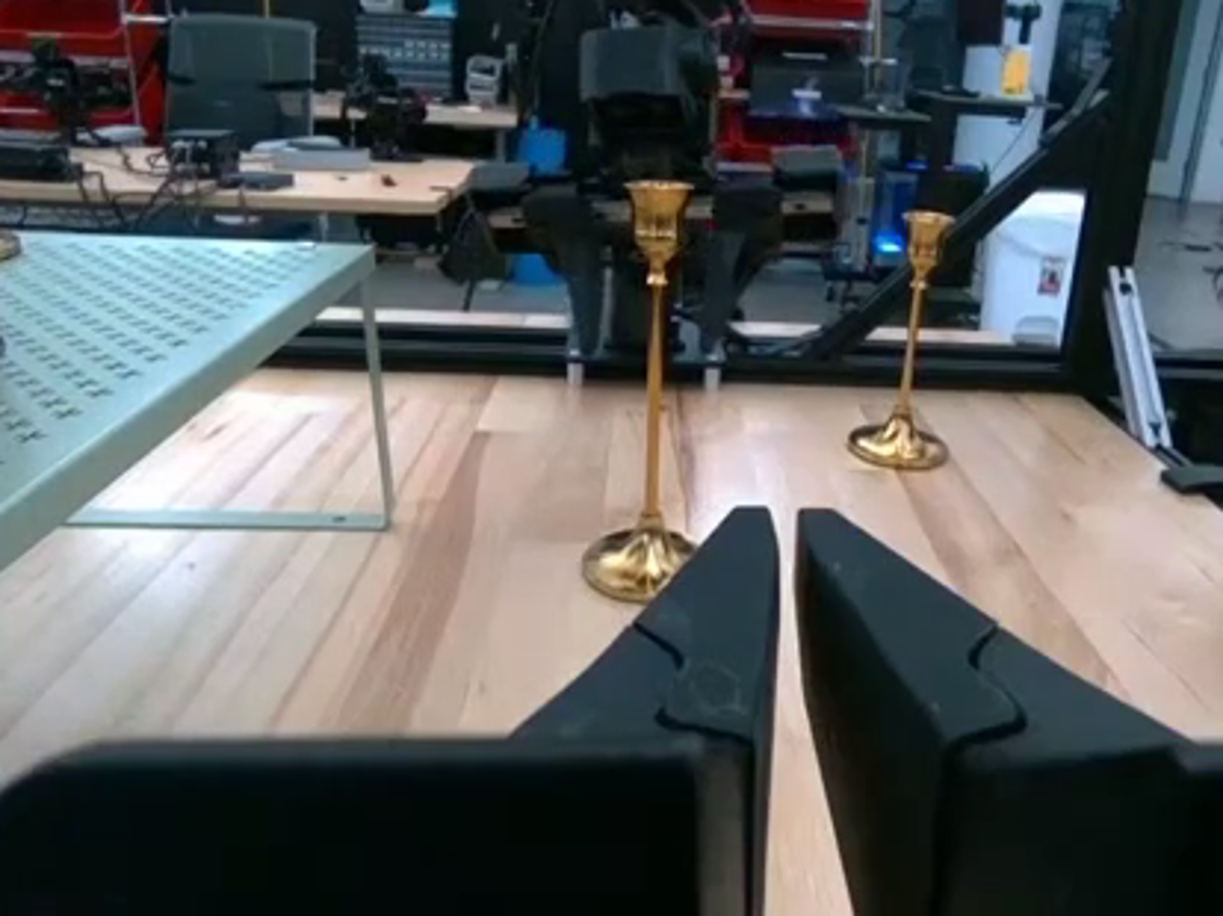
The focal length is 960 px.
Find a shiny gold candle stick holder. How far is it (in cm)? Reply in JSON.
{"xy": [630, 559], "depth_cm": 47.3}
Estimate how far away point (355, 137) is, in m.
2.722
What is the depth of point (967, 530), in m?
0.546
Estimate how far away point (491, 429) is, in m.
0.644
